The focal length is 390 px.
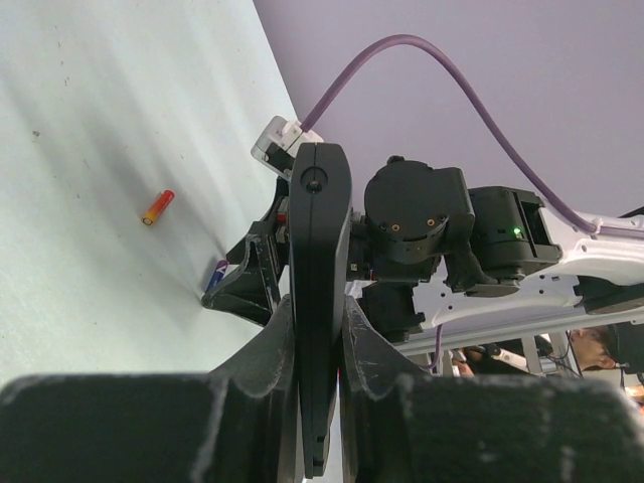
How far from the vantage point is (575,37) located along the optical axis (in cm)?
62.6

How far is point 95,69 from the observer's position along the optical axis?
32.3 centimetres

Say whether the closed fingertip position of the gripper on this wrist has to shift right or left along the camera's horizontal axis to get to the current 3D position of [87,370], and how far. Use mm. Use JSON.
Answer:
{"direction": "left", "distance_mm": 153}

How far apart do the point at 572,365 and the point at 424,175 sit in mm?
892

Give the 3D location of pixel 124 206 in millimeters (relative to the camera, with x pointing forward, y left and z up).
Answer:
(316, 163, 31)

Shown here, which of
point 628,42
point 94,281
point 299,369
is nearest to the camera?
point 299,369

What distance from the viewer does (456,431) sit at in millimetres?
31

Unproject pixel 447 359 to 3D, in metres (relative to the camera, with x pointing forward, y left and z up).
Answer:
(1.242, -0.386, -0.365)

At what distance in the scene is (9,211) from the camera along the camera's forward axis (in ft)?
0.77

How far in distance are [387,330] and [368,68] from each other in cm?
49.4

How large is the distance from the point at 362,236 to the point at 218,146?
0.25 metres

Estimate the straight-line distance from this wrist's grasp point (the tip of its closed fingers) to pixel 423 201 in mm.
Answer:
131

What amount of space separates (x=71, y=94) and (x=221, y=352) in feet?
0.83

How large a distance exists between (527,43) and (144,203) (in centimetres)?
65.5

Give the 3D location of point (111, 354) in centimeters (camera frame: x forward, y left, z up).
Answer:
(27.2, 14.9, -7.7)

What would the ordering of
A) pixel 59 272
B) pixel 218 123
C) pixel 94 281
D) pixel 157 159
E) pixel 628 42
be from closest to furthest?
pixel 59 272, pixel 94 281, pixel 157 159, pixel 218 123, pixel 628 42

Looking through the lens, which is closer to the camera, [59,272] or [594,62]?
[59,272]

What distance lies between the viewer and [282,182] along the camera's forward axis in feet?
1.17

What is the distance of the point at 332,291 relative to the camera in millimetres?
89

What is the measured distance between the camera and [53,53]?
0.955ft

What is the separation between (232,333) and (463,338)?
61.3 cm

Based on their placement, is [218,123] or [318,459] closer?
[318,459]

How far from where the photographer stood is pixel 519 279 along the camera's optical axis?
1.019ft

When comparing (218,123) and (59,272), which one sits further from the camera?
(218,123)

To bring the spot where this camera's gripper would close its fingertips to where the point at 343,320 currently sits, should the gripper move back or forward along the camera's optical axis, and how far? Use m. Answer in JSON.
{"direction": "back", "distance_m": 0.035}

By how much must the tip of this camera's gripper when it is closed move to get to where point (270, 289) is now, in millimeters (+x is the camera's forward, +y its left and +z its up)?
(168, 43, -18)

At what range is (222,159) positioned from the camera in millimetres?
468
